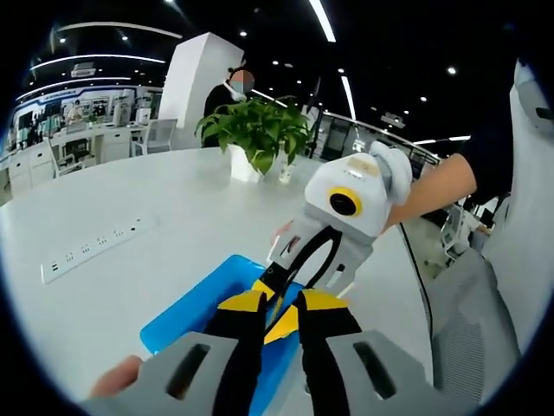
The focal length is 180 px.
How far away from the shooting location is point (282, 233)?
0.176 metres

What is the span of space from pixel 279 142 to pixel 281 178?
214mm

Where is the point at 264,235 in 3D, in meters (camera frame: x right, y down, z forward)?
(-0.034, 0.056, 0.383)

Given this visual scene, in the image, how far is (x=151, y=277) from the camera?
0.660 feet

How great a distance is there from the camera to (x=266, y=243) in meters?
0.355

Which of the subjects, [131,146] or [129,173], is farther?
[131,146]

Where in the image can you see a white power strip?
[91,247]

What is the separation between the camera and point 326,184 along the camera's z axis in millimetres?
135

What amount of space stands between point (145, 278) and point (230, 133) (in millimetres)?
467

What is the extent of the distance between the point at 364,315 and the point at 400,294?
122mm

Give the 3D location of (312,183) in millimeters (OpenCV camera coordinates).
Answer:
(26, -21, 149)

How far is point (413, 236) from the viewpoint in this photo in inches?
108.93

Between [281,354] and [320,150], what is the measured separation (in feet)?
19.814

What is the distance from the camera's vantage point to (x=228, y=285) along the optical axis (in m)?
0.228

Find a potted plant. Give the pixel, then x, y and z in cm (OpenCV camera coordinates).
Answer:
(260,139), at (-6.1, -21.4, 54.1)

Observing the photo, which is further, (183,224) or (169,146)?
(169,146)

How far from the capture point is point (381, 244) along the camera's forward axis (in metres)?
0.458

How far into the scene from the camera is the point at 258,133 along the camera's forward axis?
530mm

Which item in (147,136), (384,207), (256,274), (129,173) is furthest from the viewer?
(147,136)
